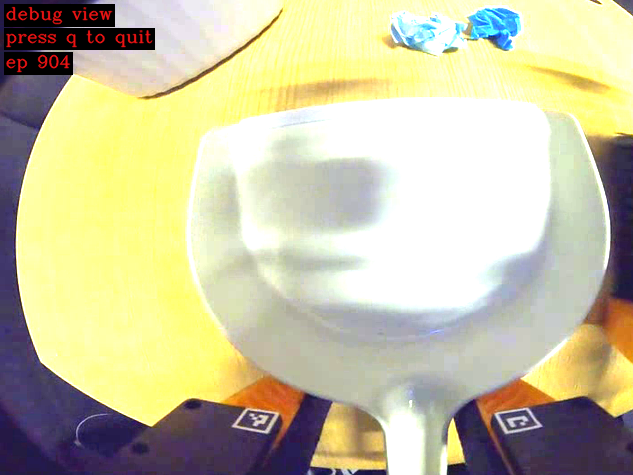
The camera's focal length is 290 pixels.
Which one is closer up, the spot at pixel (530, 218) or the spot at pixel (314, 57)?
the spot at pixel (530, 218)
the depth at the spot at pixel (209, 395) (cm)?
19.2 centimeters
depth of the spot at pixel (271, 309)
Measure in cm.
14.5 centimeters
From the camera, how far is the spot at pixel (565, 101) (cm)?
15.5 centimeters
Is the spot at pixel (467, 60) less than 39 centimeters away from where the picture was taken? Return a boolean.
true
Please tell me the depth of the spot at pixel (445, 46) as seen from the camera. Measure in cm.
17.1 centimeters
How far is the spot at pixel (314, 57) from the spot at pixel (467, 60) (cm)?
13.4 centimeters
